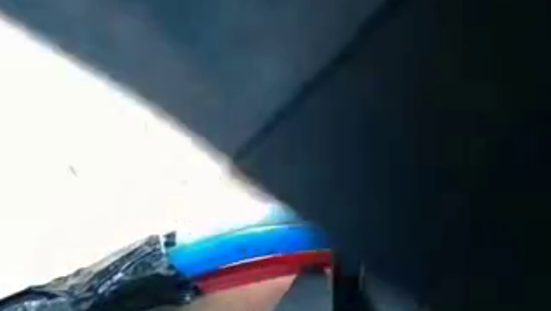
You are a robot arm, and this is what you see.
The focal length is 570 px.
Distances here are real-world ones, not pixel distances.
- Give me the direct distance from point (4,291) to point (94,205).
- About 1in apart.
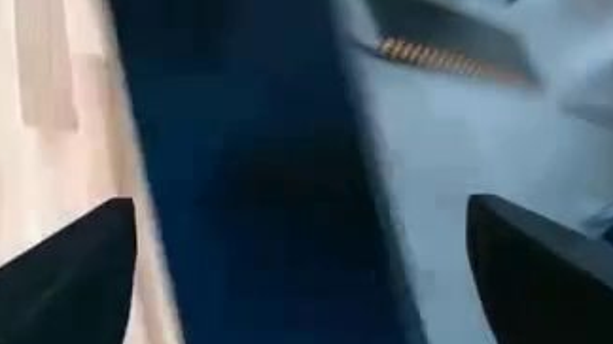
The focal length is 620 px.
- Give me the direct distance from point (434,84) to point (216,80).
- About 102in apart.
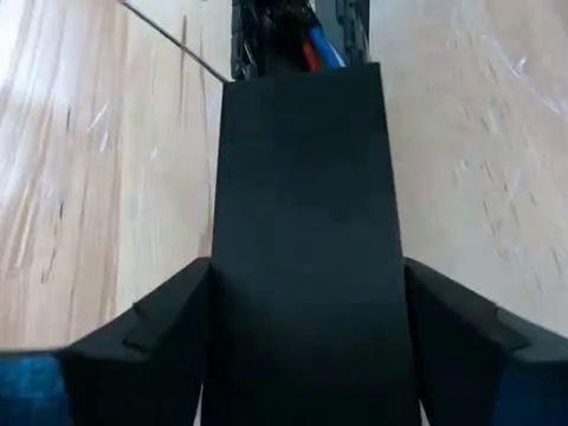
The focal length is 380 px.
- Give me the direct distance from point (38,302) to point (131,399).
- About 6in apart.
